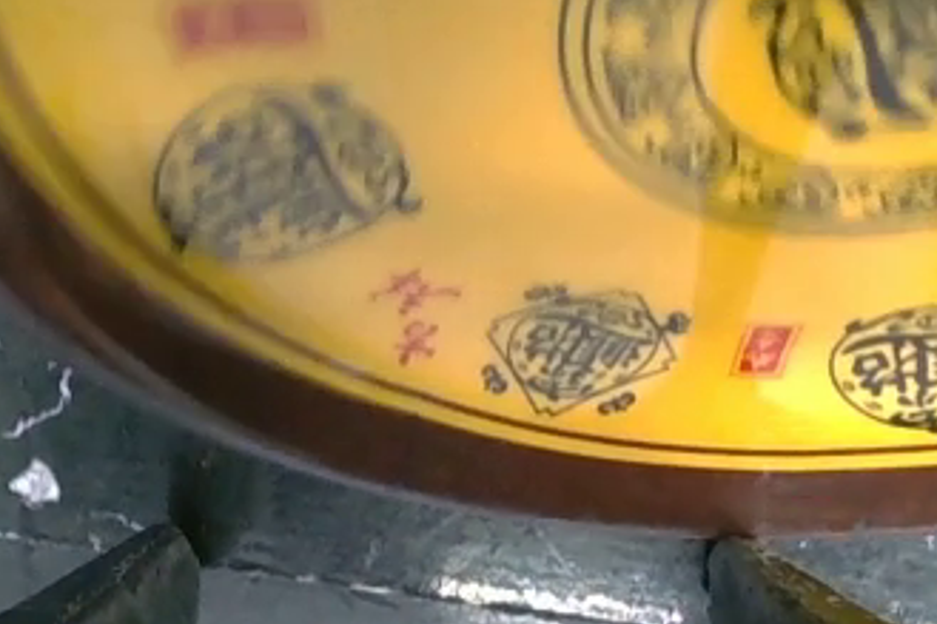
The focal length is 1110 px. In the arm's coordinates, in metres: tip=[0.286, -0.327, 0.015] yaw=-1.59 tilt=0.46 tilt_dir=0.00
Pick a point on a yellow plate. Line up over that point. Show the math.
Yellow plate: at (653, 92)
Going straight down, the gripper lands at: (457, 547)
Offset right in the image ≈ 0.021 m
Offset up in the image ≈ 0.062 m
Image right, in the arm's axes = (cos(yaw), sin(yaw)) = (cos(-1.59), sin(-1.59)) = (-0.019, -1.000)
Image up, in the arm's axes = (-sin(yaw), cos(yaw)) = (1.000, -0.019)
Move = offset right × image right + offset up × image up = 0.021 × (-0.019, -1.000) + 0.062 × (1.000, -0.019) = (0.062, -0.022) m
Goal = tip + move = (0.286, -0.327) + (0.062, -0.022) = (0.348, -0.349) m
Distance to move = √(0.062² + (-0.022)²) = 0.066 m
Lined up to begin with (within 0.02 m)? 0.066 ≥ 0.02, so no
